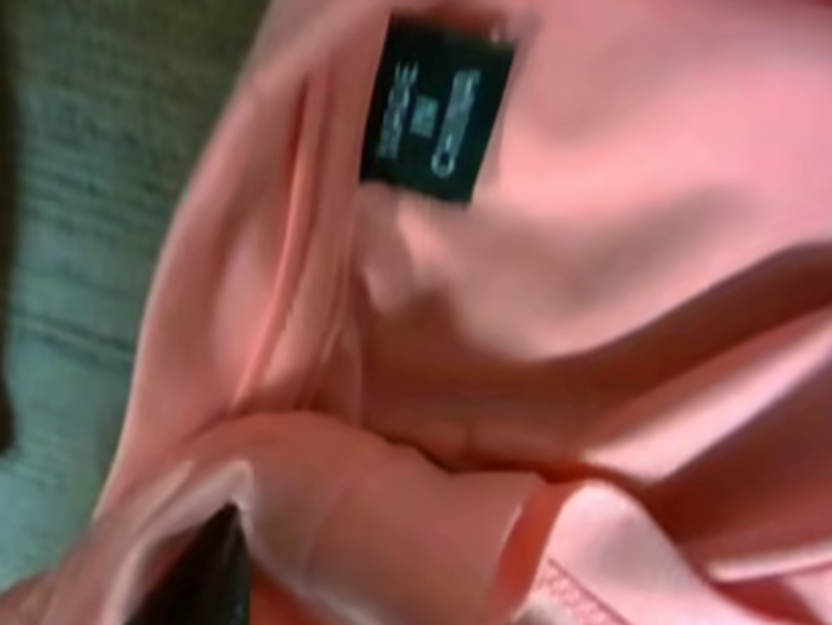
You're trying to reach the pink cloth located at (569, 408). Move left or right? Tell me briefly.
Right for the pink cloth located at (569, 408).
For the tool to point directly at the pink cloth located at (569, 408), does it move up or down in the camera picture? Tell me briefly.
Up from the camera's view.
